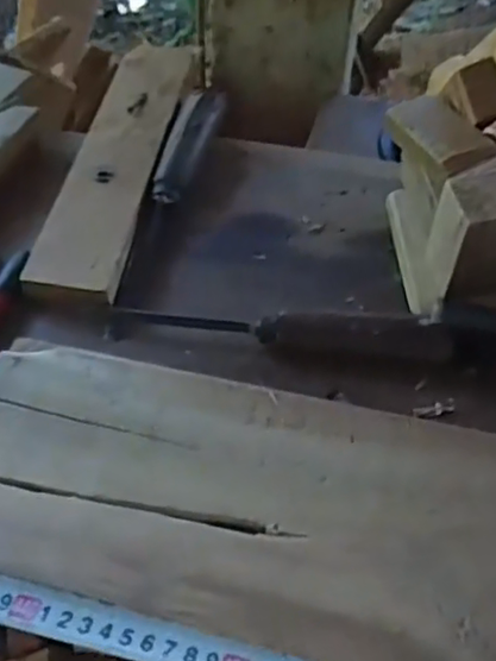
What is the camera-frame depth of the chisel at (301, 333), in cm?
44.9
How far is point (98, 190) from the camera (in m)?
0.536
